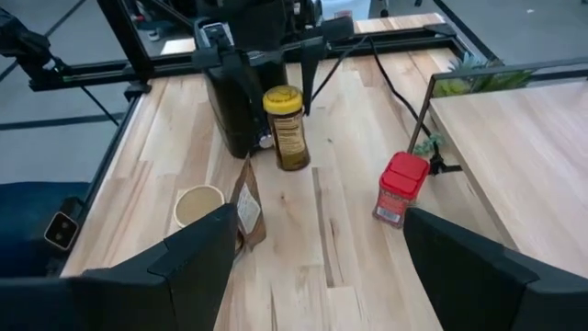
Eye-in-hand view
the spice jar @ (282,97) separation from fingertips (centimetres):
26.0
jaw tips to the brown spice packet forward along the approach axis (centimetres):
22.1
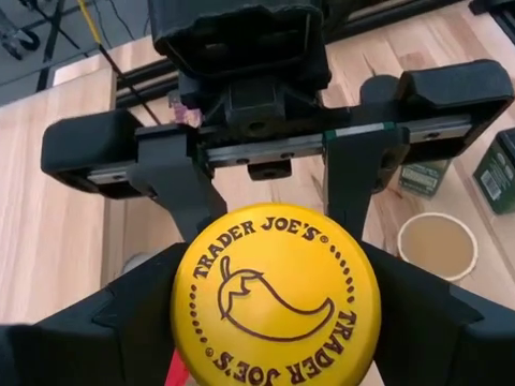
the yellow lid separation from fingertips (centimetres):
3.5
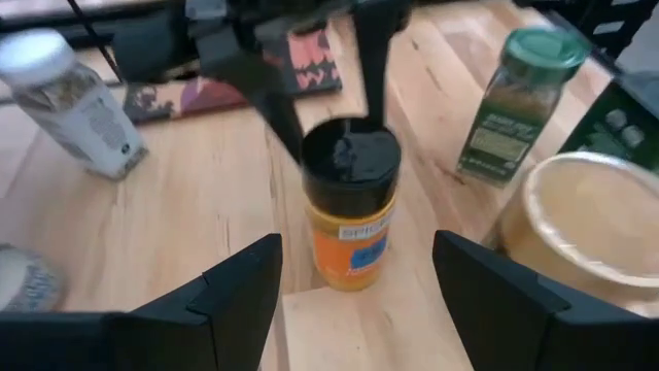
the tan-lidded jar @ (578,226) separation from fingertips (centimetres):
8.1
